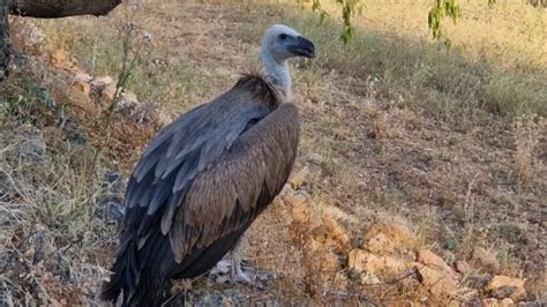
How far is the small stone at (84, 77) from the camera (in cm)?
728.5
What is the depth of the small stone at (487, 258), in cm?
670.9
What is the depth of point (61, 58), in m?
7.96
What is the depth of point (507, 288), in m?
6.02
